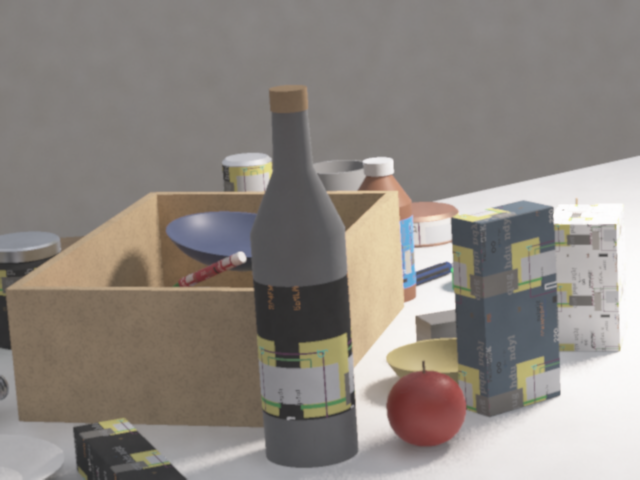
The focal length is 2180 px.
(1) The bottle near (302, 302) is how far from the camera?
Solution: roughly 1.71 meters
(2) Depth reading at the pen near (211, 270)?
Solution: roughly 2.00 meters
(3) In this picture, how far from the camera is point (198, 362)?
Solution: roughly 1.85 meters
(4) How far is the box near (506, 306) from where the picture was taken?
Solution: roughly 1.83 meters
